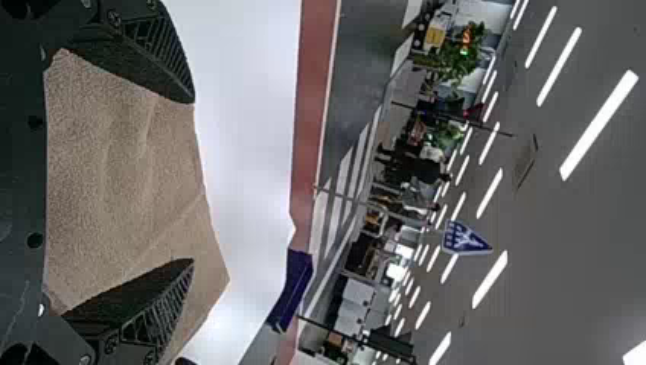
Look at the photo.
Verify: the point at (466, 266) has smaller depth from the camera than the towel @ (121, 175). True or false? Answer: False
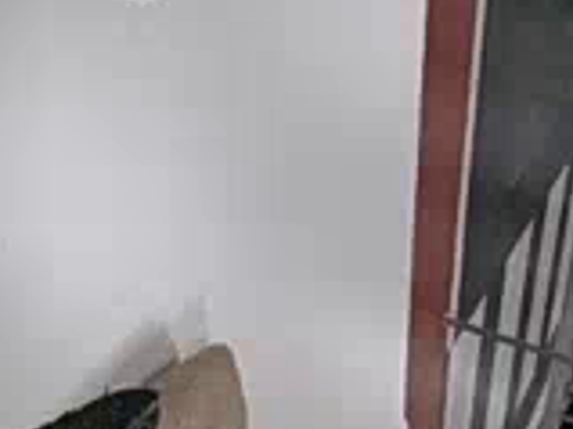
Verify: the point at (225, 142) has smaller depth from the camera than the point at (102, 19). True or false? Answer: False
